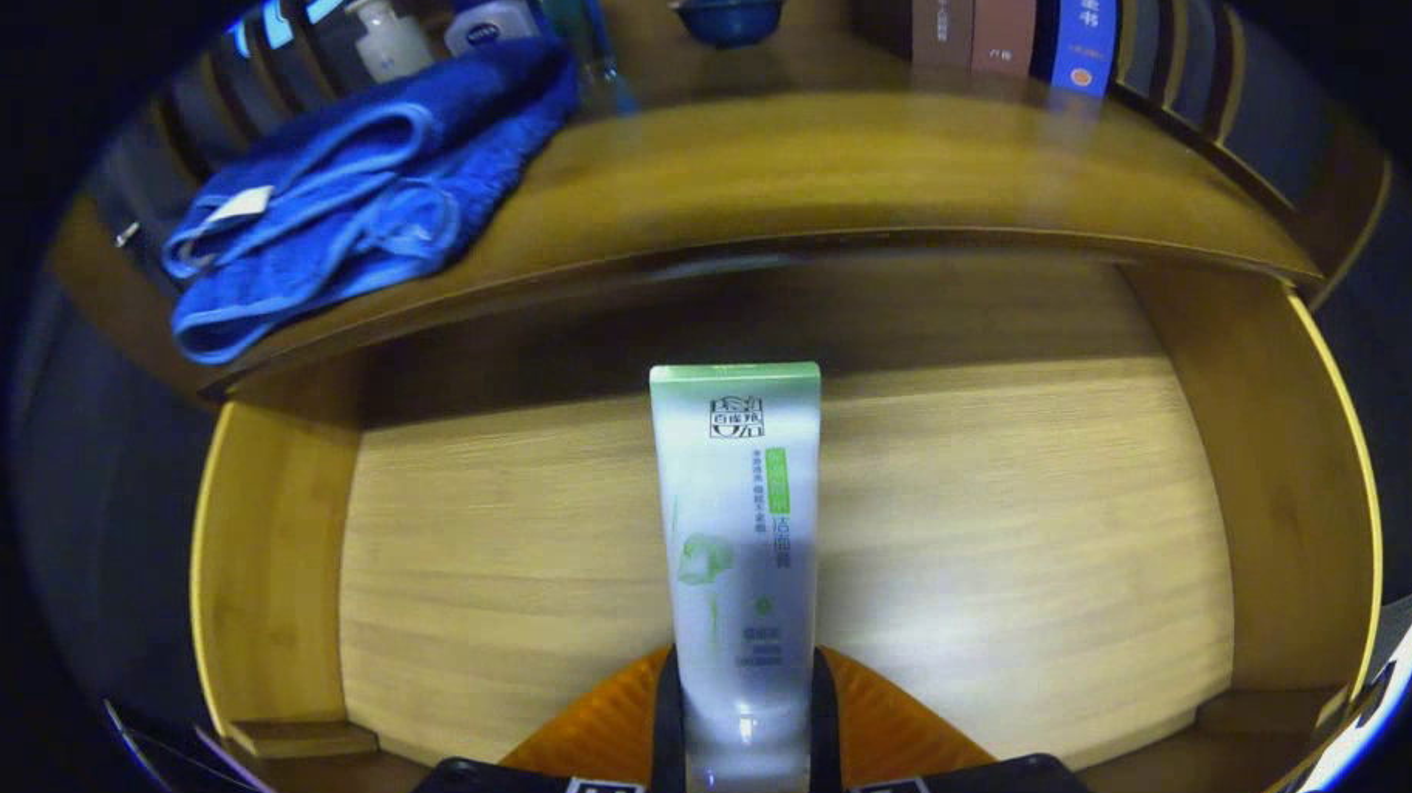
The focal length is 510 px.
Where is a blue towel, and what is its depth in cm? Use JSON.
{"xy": [387, 175], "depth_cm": 10.6}
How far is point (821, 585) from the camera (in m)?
0.20
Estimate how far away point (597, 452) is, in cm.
23.6
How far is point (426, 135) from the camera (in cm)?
10.1
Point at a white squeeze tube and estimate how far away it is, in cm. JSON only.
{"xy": [736, 411], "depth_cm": 10.2}
